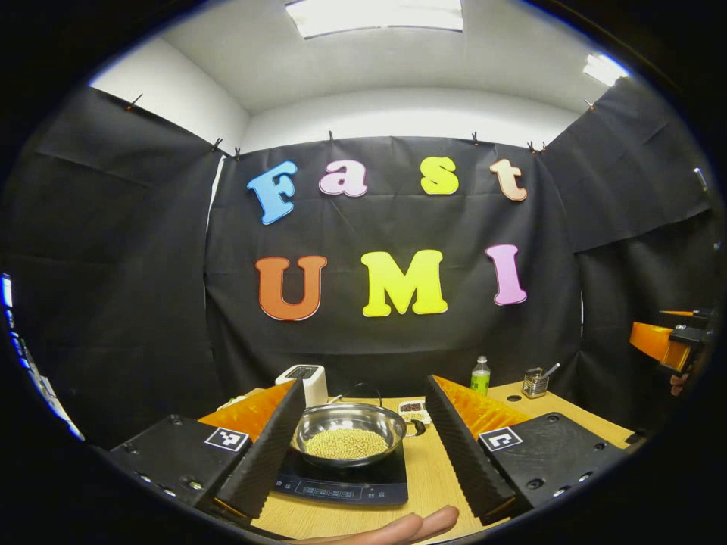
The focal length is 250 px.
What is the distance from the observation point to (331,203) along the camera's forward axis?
1.027m

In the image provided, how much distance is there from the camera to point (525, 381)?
24.21 inches

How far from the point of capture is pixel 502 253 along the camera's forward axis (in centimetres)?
90.5

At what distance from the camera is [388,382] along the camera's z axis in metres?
0.899

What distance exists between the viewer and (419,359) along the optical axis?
35.52 inches

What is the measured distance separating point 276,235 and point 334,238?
0.267 metres

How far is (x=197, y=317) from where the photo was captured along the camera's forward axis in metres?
0.884

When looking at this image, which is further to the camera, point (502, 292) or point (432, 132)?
point (432, 132)

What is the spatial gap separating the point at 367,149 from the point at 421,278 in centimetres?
75.8

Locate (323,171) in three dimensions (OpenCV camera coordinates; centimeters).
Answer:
(-19.2, -54.7, 105.5)

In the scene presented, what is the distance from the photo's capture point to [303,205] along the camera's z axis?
1035mm

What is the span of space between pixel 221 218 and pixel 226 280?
1.195 ft

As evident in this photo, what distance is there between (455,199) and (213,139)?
1.488 meters

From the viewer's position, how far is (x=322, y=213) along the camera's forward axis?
1.024 meters

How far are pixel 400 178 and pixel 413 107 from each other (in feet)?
2.423

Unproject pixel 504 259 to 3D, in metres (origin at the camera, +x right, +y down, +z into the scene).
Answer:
(0.596, -0.067, 0.900)

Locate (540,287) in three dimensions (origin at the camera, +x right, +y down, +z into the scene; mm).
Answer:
(778, 70, 862)

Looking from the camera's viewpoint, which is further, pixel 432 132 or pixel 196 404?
pixel 432 132

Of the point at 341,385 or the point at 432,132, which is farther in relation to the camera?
the point at 432,132

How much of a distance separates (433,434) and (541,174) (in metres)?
1.387

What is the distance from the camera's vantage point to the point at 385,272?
0.970 m
